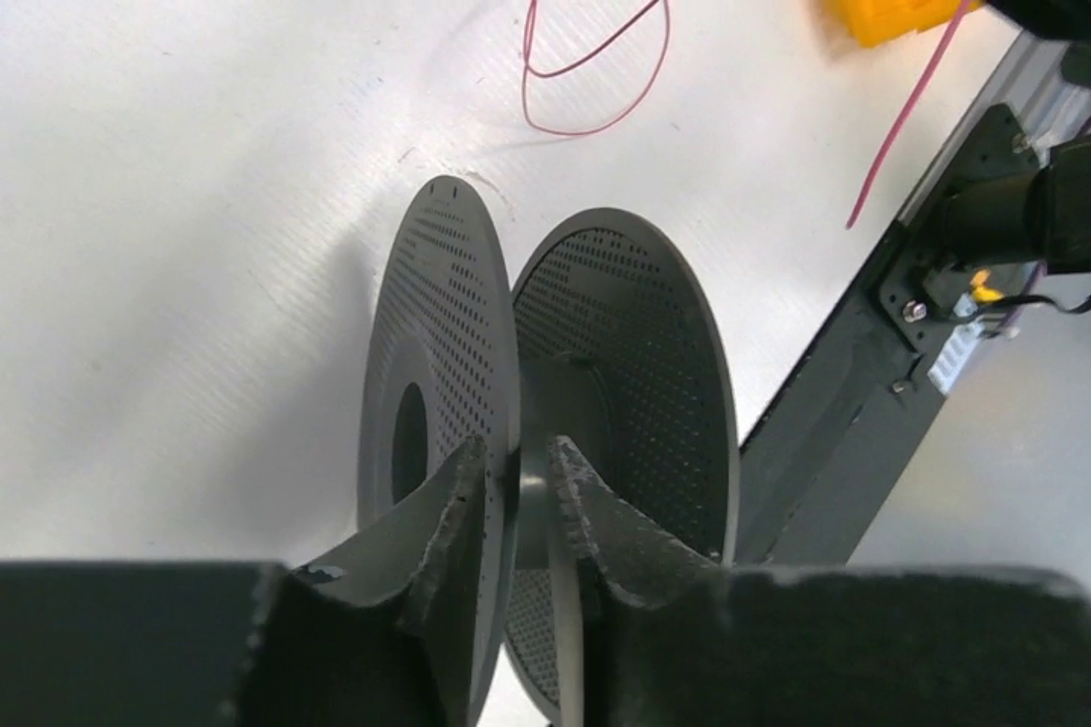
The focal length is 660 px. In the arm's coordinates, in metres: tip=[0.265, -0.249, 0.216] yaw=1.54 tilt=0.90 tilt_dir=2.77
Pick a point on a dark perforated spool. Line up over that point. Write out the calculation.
Dark perforated spool: at (444, 349)
Going straight down, the gripper lands at: (521, 454)
Gap right in the picture ~ -0.004 m
Gap up in the picture ~ 0.024 m
Picture right, in the arm's axes = (cos(yaw), sin(yaw)) = (cos(1.54), sin(1.54)) = (0.031, 1.000)
Picture up, in the arm's axes = (-sin(yaw), cos(yaw)) = (-1.000, 0.031)
Move = gap right * picture right + gap up * picture up = -0.004 * (0.031, 1.000) + 0.024 * (-1.000, 0.031) = (-0.024, -0.003) m
Goal = tip + move = (0.265, -0.249) + (-0.024, -0.003) = (0.241, -0.252) m
Distance to move = sqrt((-0.024)**2 + (-0.003)**2) = 0.024 m
Already lined up (within 0.02 m)? 0.024 >= 0.02, so no
